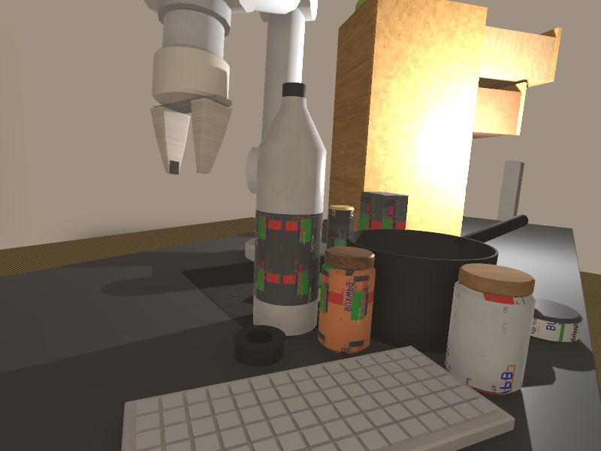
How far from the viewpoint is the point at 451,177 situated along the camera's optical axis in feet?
3.402

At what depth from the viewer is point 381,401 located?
0.311m

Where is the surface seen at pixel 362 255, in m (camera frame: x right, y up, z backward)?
(0.070, -0.034, -0.407)

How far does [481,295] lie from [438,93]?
31.23 inches

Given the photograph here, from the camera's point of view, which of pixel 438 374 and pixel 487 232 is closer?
pixel 438 374

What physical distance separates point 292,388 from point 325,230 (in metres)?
0.913

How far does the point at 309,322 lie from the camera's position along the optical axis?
0.467m

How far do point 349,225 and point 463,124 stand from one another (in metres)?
0.545

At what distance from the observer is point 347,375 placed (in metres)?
0.347

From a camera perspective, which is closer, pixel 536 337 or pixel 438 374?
pixel 438 374

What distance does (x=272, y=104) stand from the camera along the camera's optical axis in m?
0.759

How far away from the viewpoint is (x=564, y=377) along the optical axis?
39.1cm

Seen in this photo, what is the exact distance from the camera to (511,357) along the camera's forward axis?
34.3 cm

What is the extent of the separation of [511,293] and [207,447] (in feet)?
0.949

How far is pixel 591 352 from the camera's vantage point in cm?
45.2

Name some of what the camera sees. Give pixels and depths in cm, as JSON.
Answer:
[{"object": "can", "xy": [555, 322], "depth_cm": 46.2}, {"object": "keyboard", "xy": [322, 410], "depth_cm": 29.5}, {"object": "jar", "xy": [490, 327], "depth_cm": 34.2}, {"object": "bottle", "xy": [289, 218], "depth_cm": 43.1}]

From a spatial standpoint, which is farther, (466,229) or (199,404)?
(466,229)

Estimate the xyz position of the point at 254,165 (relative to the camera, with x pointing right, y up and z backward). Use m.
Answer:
(-0.098, 0.126, -0.761)
